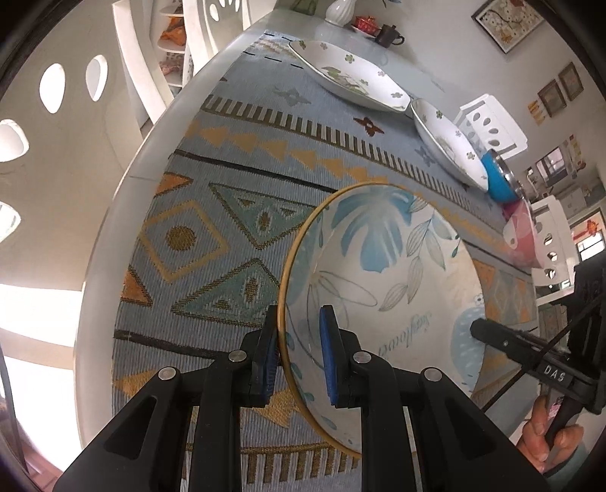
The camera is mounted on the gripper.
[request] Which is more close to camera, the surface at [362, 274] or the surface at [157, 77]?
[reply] The surface at [362, 274]
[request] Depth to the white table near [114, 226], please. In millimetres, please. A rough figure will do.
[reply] Roughly 112 mm
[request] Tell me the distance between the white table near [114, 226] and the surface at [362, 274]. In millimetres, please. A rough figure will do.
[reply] Roughly 167 mm
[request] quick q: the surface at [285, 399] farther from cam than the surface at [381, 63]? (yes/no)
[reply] No
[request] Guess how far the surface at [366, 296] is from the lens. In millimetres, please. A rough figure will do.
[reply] Roughly 150 mm
